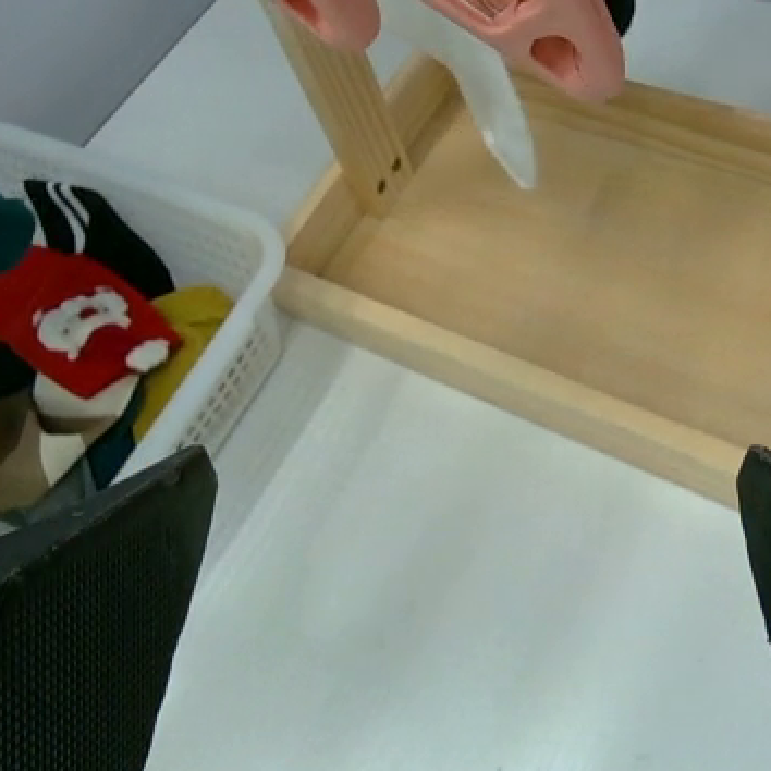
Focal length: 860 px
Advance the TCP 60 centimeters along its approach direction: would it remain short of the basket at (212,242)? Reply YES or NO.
NO.
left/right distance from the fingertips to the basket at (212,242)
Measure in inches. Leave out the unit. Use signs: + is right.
-6.9
